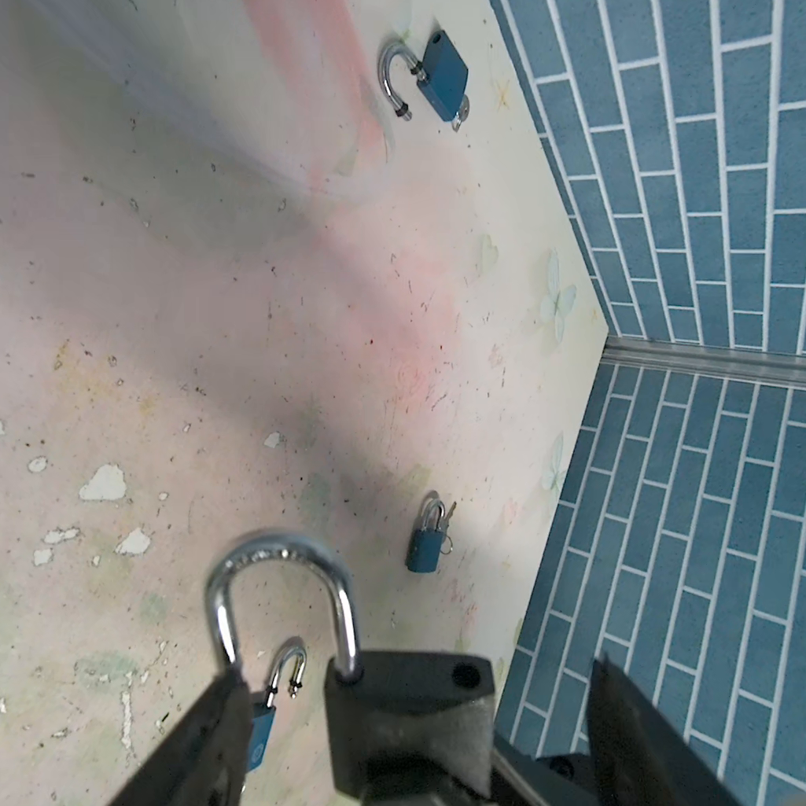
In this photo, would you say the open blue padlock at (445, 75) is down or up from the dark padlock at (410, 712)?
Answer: Up.
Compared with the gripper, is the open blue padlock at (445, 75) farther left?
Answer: No.
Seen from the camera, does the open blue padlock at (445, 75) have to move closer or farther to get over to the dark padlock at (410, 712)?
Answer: Closer.
